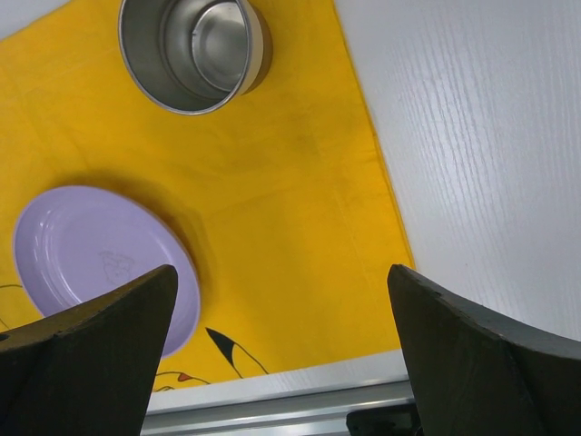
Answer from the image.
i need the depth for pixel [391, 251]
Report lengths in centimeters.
30.7 centimeters

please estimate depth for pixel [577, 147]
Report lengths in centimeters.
25.1 centimeters

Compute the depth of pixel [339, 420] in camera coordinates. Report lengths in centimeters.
40.2 centimeters

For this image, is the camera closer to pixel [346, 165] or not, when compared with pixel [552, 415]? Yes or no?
no

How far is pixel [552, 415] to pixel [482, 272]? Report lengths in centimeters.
26.9 centimeters

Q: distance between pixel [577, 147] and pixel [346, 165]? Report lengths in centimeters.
16.5 centimeters

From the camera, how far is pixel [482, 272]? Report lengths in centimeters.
30.2 centimeters

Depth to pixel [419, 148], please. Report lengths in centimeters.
27.0 centimeters

